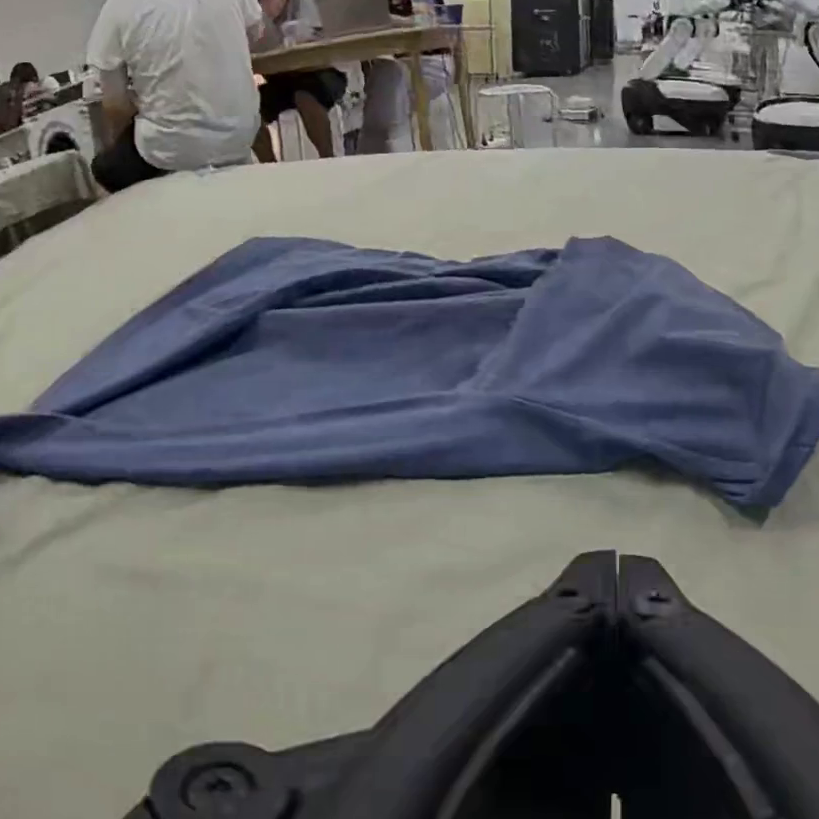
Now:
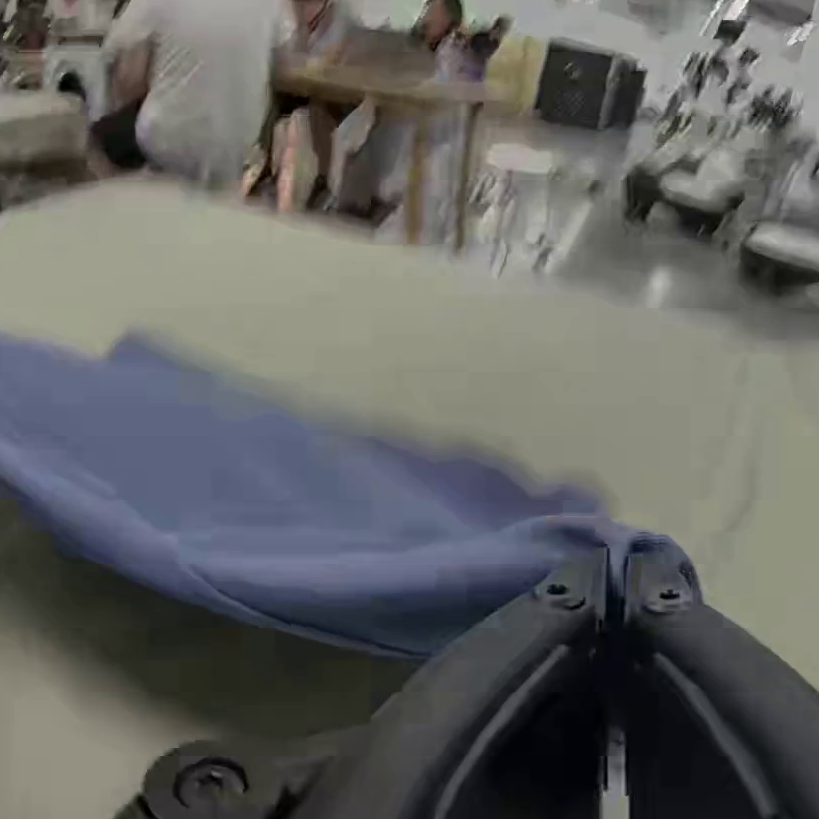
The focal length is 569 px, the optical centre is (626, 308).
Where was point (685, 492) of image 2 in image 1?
[780, 248]
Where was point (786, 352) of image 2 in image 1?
out of view
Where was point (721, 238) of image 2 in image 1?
[729, 131]
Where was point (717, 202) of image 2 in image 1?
[717, 95]
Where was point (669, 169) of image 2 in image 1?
[662, 76]
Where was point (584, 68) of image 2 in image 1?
[553, 7]
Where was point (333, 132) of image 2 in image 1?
[327, 116]
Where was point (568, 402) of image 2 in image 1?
[638, 209]
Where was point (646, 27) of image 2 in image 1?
out of view
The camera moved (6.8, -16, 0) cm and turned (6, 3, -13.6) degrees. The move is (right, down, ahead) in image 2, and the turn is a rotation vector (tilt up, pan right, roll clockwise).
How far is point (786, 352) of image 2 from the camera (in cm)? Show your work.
In image 1: out of view, so can't triangulate
Estimated depth: about 100.6 cm
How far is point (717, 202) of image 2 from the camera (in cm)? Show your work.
In image 1: (717, 95)
Lens distortion: too large to triangulate
Estimated depth: about 361.6 cm
